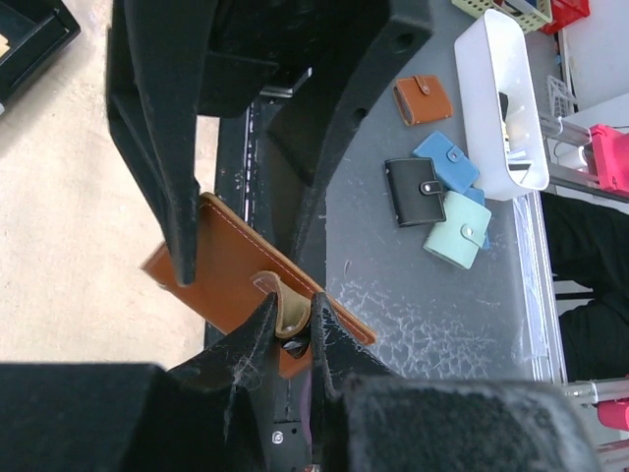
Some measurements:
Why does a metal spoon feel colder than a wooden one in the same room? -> Metal conducts heat away from your hand faster than wood does, so it feels colder even at the same temperature.
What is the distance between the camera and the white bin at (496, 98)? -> It's 626 mm away.
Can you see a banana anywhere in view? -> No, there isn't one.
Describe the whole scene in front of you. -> My gripper is holding a brown leather-like item above a work area with a pale surface on the left and a grey one on the right. Several small snap-closure wallets in brown, black, blue and pale green lie on the grey surface beside a long white bin. At the right edge there are pink items, metal rails and what looks like someone in dark clothing.
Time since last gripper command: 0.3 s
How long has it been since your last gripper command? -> 0.3 s
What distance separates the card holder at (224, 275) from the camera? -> Roughly 181 mm.
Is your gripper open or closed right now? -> Its fingertips are closed together on the flap of a brown leather-like item.
